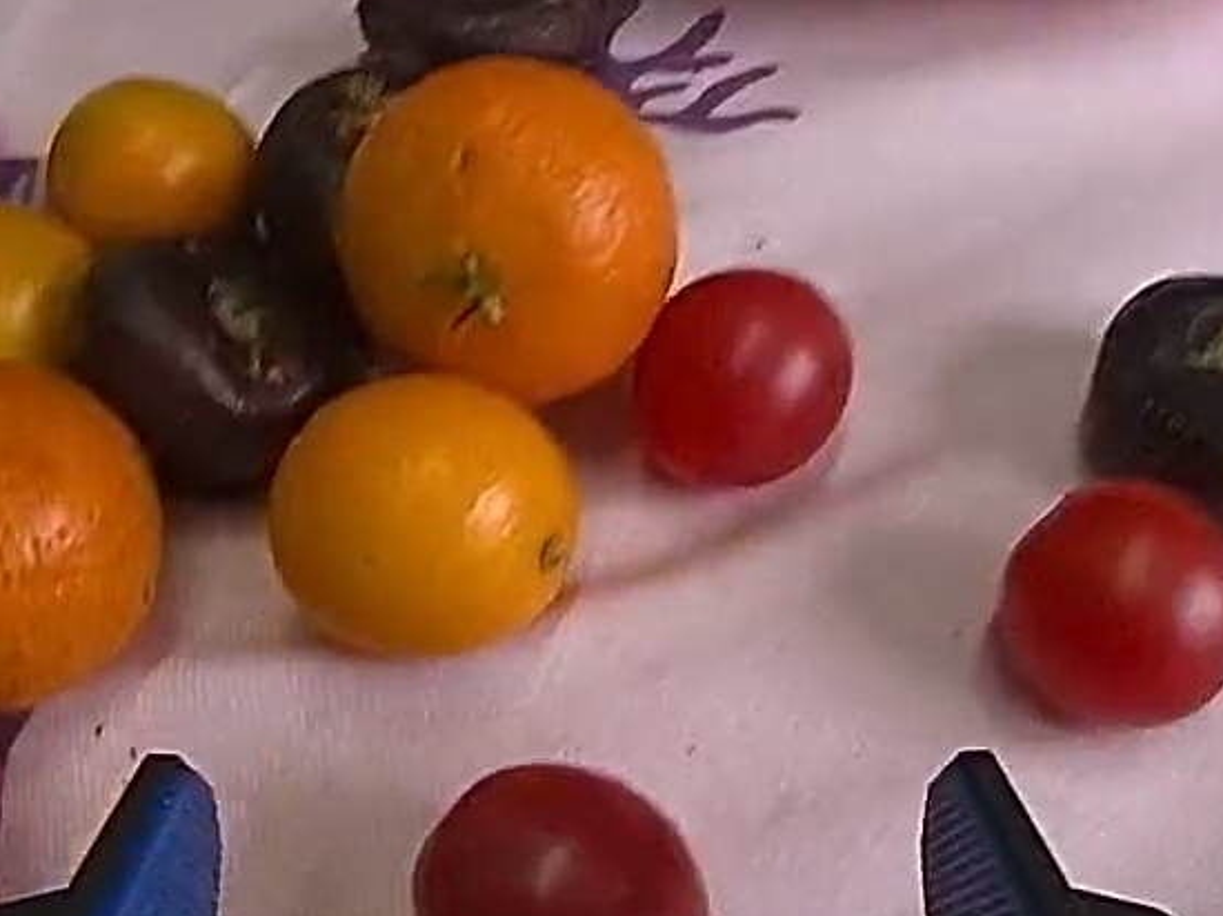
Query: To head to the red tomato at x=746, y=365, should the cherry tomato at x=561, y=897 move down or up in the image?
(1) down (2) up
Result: 2
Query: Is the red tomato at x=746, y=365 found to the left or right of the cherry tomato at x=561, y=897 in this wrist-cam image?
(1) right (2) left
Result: 1
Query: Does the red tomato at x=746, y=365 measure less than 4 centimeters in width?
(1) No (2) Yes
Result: 2
